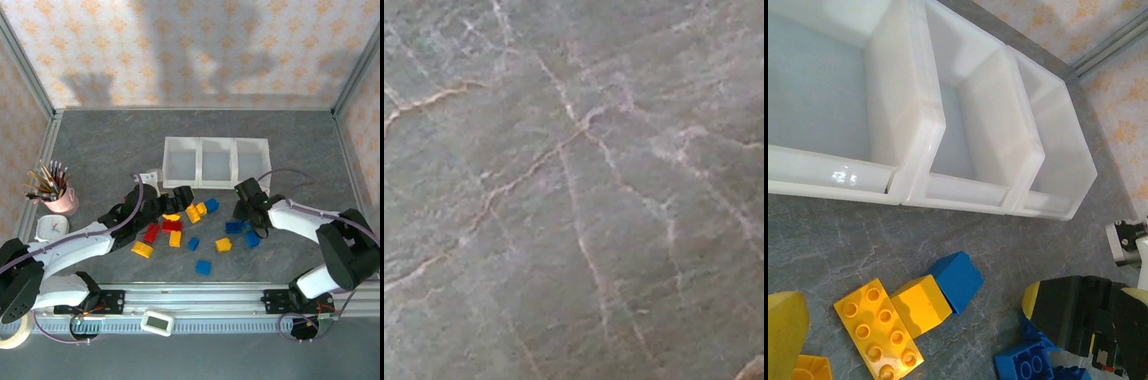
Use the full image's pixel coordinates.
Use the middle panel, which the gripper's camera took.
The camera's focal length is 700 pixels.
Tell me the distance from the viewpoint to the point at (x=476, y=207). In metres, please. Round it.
0.10 metres

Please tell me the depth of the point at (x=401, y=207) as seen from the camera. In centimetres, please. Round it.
11 centimetres

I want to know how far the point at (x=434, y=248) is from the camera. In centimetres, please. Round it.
11 centimetres

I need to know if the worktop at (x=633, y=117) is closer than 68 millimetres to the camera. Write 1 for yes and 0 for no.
0

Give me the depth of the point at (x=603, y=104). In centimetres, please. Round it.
10 centimetres

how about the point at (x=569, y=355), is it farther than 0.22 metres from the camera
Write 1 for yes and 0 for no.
0

